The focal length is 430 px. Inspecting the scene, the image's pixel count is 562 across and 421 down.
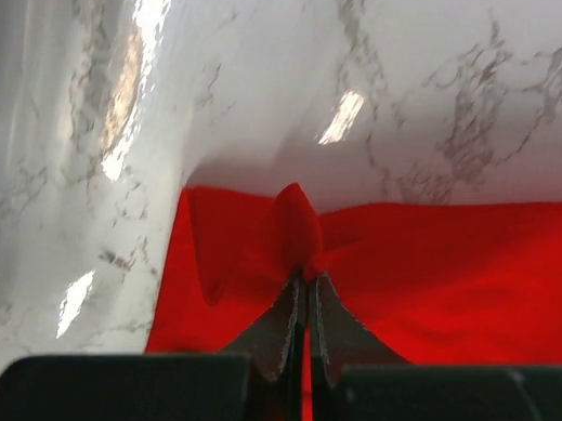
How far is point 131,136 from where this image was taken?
0.601ft

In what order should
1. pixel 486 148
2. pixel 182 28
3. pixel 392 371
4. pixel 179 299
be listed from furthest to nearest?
pixel 179 299
pixel 486 148
pixel 182 28
pixel 392 371

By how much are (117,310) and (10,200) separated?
0.251 feet

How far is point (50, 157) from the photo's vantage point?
7.35 inches

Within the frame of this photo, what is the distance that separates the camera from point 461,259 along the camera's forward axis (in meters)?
0.212

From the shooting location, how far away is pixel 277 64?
16.9cm

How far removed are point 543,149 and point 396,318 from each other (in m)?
0.117

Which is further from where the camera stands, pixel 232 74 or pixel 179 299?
pixel 179 299

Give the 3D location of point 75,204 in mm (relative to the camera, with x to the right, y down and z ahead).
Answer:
(-93, -3, 199)

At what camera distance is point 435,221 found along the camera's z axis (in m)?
0.207

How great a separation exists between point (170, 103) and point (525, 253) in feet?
0.623

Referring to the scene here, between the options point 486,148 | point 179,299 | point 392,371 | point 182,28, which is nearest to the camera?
point 392,371

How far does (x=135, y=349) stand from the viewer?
0.253m

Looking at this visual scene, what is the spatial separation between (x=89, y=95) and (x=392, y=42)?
12.1cm

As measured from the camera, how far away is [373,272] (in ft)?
0.698

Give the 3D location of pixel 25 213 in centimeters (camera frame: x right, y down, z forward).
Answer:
(-11.6, 0.2, 20.1)

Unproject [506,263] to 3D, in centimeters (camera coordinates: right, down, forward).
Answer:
(12.0, 2.8, 21.7)

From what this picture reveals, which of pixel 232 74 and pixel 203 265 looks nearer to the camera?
pixel 232 74

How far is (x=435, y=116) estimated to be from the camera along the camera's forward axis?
0.599 ft

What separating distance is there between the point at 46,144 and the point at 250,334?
0.465 feet

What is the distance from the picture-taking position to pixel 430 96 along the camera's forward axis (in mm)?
178

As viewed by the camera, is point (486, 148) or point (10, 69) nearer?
point (10, 69)

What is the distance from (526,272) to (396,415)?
230 mm
